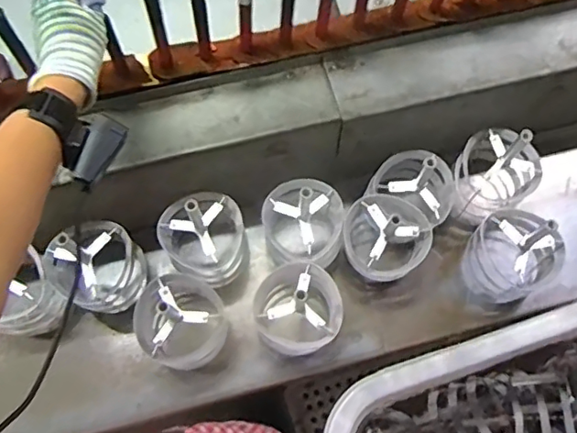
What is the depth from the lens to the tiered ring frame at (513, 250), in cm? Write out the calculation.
Edges: (462, 255), (565, 255)
True size parallel to the image plane: about 14.2 cm
Size in pixels = 565 - 462 = 103 px
Focal length: about 550 px
Distance = focal length * true size / size in pixels = 550 * 14.2 / 103 = 75.8 cm
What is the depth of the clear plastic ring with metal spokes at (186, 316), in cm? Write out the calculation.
Edges: (180, 273), (180, 370)
True size parallel to the image plane: about 13.1 cm
Size in pixels = 370 - 273 = 97 px
Distance = focal length * true size / size in pixels = 550 * 13.1 / 97 = 74.3 cm
